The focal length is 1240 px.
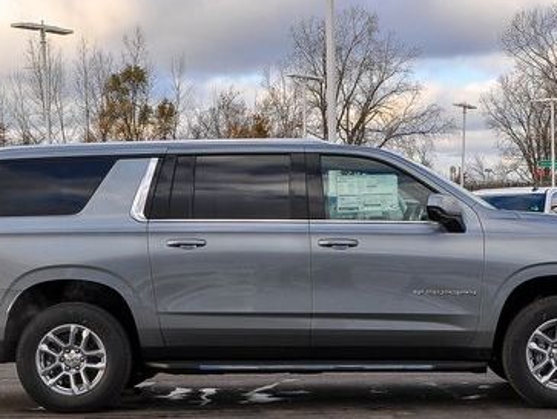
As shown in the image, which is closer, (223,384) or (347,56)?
(223,384)

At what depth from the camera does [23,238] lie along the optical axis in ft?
30.6

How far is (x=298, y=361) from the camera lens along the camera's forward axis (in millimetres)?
9235

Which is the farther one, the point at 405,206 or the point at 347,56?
the point at 347,56

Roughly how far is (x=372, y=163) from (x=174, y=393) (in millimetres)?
2808

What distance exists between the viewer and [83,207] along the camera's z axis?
9404 mm

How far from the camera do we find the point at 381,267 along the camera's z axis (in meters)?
9.12

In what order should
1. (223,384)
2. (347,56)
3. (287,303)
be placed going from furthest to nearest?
(347,56) → (223,384) → (287,303)

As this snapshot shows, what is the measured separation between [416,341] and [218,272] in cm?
155

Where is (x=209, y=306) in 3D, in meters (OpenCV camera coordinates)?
(-0.51, 0.72, 9.16)

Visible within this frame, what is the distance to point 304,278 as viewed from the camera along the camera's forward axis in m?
9.12

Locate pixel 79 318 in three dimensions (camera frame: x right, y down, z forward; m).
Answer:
(-1.49, 0.82, 9.25)

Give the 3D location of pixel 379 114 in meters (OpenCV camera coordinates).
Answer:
(3.76, -3.53, 46.02)

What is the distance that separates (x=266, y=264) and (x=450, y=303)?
1.39 metres

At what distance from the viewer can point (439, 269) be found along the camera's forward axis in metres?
9.13

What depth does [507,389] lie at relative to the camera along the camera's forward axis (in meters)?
10.6

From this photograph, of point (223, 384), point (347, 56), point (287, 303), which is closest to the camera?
point (287, 303)

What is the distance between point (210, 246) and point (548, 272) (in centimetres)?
251

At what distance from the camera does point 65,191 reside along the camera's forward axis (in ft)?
31.1

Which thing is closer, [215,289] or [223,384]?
[215,289]

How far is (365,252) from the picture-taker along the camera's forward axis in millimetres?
9135

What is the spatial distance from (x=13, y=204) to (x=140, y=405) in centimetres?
191

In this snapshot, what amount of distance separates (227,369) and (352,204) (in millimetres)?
1549
